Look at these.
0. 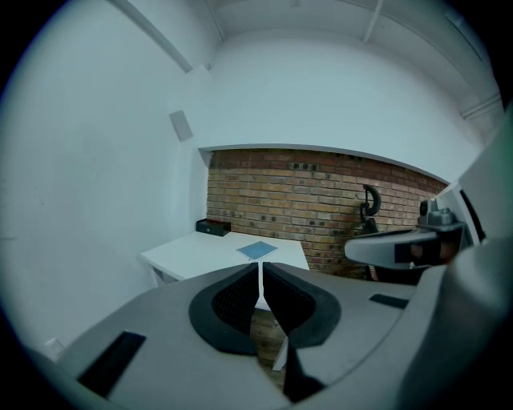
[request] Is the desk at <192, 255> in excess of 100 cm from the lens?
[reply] nope
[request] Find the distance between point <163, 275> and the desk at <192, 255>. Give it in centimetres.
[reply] about 25.2 cm
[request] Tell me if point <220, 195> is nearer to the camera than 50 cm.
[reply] nope
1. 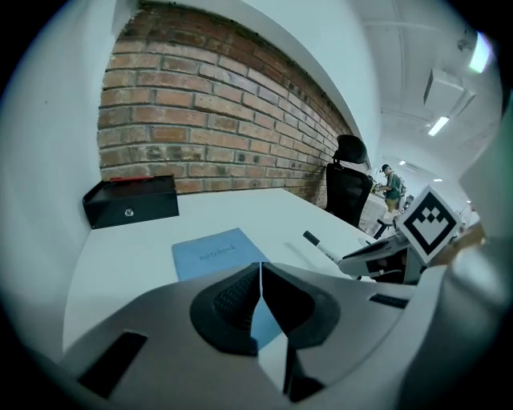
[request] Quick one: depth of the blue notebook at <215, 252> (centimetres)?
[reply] about 20.8 cm
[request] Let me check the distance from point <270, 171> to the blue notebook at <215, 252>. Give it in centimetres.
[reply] about 50.8 cm
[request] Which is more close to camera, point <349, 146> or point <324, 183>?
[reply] point <349, 146>
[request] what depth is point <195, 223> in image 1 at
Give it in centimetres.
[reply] about 28.2 cm
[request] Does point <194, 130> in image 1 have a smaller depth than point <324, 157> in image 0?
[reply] yep
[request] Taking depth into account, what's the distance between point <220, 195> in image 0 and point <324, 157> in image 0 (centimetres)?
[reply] about 87.6 cm
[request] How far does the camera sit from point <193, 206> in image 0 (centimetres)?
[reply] about 87.5 cm
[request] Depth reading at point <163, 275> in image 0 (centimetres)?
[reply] about 53.0 cm
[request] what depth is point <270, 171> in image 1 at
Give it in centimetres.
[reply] about 61.9 cm
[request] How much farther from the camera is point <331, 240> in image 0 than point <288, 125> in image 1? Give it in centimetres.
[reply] 26.2 cm
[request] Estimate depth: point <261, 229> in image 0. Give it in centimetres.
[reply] about 93.2 cm
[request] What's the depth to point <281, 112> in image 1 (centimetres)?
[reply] about 50.2 cm
